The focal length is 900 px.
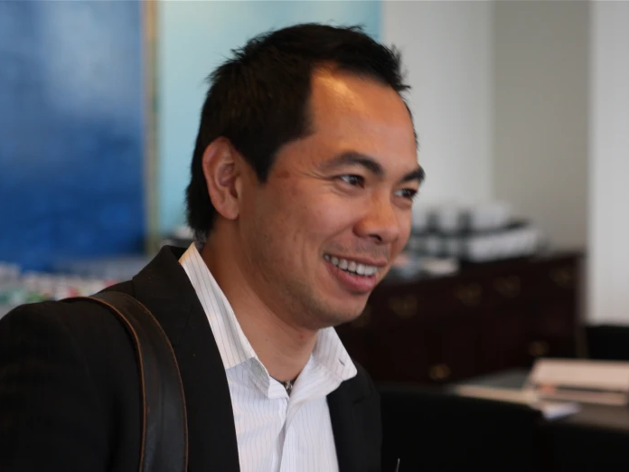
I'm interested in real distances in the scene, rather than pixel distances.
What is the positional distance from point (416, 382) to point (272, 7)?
192 centimetres

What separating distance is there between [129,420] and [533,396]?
6.32 feet

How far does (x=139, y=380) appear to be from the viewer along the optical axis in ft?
3.48

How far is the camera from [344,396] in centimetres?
147

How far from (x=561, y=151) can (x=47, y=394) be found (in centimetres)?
495

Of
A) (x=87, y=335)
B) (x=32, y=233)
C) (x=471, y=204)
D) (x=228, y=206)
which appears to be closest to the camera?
(x=87, y=335)

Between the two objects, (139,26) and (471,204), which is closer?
(139,26)

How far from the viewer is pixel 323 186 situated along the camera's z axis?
4.03 feet

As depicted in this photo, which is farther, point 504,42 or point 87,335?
point 504,42

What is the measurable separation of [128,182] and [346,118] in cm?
268

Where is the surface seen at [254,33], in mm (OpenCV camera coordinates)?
(-276, -928, 4142)

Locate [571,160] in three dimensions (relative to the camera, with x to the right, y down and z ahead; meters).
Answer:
(1.58, -0.46, 5.52)

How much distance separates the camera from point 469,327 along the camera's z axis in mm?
4581

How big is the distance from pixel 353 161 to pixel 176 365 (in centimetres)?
36

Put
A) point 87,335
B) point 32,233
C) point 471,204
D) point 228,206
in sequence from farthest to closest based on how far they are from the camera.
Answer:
point 471,204
point 32,233
point 228,206
point 87,335

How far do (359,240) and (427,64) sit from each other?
165 inches

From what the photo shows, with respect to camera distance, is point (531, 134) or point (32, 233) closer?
point (32, 233)

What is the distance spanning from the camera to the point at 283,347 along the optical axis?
1313 mm

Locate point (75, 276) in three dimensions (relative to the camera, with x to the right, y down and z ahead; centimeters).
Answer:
(-91, 15, 343)

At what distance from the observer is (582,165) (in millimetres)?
5462

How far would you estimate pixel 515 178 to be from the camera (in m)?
5.80

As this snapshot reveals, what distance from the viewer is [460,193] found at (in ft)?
18.5

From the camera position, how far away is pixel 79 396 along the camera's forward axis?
3.35 feet
